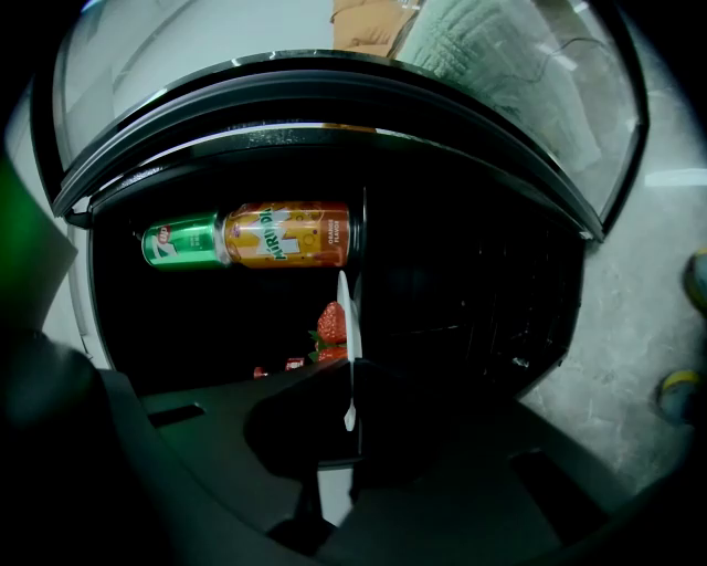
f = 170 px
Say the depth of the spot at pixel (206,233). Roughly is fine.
0.11 meters from the camera.

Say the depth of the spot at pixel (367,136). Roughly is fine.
0.08 meters from the camera.

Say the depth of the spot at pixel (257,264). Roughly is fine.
0.13 meters from the camera.

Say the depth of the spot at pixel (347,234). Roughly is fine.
0.12 meters from the camera.

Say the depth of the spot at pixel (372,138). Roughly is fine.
0.08 meters from the camera.

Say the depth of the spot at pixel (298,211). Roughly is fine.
0.11 meters from the camera.

